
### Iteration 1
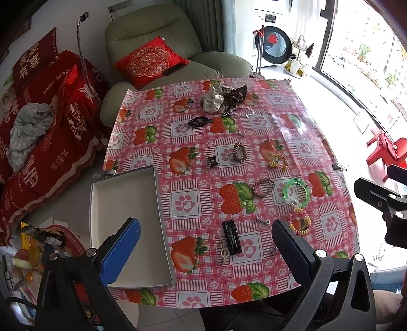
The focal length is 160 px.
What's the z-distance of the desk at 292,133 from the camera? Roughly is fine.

452mm

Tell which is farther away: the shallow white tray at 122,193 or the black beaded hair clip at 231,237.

the shallow white tray


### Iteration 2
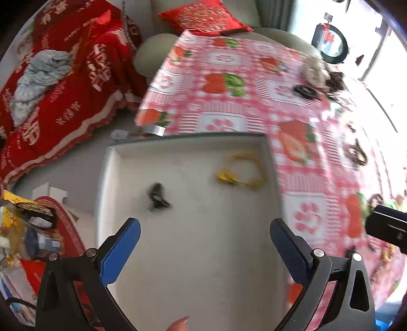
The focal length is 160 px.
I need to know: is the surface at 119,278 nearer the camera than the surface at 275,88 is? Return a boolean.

true


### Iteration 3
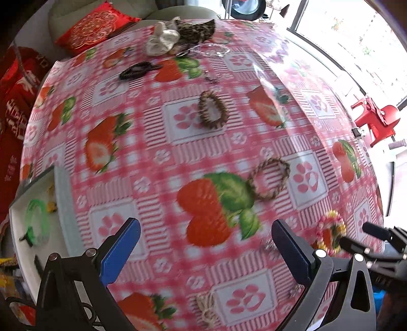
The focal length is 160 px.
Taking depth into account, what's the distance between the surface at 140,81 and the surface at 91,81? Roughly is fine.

137mm

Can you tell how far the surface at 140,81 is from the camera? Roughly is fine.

219mm


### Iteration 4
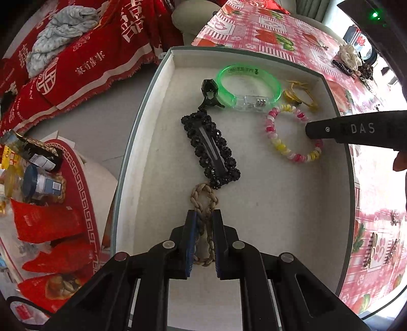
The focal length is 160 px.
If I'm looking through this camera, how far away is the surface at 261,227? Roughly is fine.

126mm

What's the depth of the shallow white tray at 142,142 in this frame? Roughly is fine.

133mm


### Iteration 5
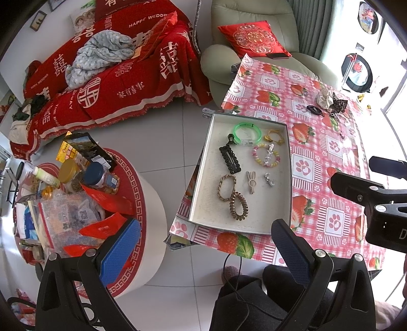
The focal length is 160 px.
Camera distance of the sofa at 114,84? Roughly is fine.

866mm

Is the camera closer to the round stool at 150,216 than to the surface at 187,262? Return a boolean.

true

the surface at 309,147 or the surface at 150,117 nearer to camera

the surface at 309,147

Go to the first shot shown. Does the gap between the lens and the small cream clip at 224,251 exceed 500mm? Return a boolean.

false

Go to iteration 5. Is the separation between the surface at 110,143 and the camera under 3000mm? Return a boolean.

true

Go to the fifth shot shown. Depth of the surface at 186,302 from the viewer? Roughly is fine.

679mm

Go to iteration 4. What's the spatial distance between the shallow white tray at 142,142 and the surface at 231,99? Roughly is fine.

99mm

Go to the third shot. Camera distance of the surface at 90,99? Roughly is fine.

209mm

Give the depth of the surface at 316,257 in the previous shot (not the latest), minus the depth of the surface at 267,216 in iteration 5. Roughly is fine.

-203mm

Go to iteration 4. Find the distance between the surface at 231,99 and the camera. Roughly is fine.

147mm

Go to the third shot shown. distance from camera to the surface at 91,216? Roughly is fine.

157mm

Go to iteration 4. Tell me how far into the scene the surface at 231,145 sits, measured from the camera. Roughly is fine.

144mm

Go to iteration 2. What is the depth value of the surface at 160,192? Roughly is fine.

185mm

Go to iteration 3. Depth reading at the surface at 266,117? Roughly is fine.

206mm

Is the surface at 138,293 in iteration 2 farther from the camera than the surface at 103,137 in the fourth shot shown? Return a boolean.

false

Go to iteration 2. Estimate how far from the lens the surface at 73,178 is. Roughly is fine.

808mm

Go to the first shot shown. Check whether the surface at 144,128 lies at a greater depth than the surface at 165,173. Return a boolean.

true

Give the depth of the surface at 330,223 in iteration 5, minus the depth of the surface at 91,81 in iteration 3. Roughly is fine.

69mm

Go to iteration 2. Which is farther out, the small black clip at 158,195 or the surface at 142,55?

the surface at 142,55

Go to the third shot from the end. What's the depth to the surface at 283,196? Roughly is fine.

175mm

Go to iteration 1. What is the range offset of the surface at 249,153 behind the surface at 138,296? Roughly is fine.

160mm

